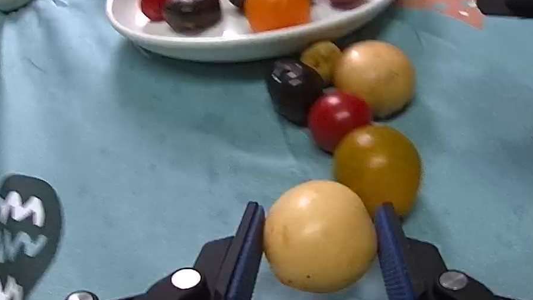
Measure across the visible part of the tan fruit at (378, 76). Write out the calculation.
True span ≈ 4.7 cm
Endpoints: (345, 49), (410, 102)
Span in pixels = √((410 - 345)² + (102 - 49)²) = 84 px
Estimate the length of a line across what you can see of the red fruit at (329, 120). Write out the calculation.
True span ≈ 3.0 cm
Endpoints: (311, 135), (359, 97)
Span in pixels = √((359 - 311)² + (135 - 97)²) = 61 px
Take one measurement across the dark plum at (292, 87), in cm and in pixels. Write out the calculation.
True span ≈ 3.0 cm
Endpoints: (279, 114), (305, 64)
Span in pixels = √((305 - 279)² + (114 - 64)²) = 56 px
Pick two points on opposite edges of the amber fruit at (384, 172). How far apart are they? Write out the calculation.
True span ≈ 4.2 cm
Endpoints: (347, 134), (415, 203)
Span in pixels = √((415 - 347)² + (203 - 134)²) = 97 px
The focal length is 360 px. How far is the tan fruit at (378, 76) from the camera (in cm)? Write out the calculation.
Distance from the camera = focal length × true span / span in pixels = 360 × 4.7 / 84 = 20.1 cm
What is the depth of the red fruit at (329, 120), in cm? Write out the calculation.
Distance from the camera = focal length × true span / span in pixels = 360 × 3.0 / 61 = 17.7 cm
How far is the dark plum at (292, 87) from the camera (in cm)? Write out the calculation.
Distance from the camera = focal length × true span / span in pixels = 360 × 3.0 / 56 = 19.3 cm
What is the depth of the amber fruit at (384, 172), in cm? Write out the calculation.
Distance from the camera = focal length × true span / span in pixels = 360 × 4.2 / 97 = 15.6 cm
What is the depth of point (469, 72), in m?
0.226
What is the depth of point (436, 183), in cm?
17.1
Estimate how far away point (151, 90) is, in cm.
23.0
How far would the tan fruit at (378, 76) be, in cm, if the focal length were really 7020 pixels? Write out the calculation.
Distance from the camera = focal length × true span / span in pixels = 7020 × 4.7 / 84 = 392.8 cm
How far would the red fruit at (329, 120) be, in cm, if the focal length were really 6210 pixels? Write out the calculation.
Distance from the camera = focal length × true span / span in pixels = 6210 × 3.0 / 61 = 305.4 cm
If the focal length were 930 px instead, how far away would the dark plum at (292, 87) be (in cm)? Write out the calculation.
Distance from the camera = focal length × true span / span in pixels = 930 × 3.0 / 56 = 49.8 cm
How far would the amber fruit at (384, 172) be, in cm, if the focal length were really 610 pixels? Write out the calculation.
Distance from the camera = focal length × true span / span in pixels = 610 × 4.2 / 97 = 26.4 cm
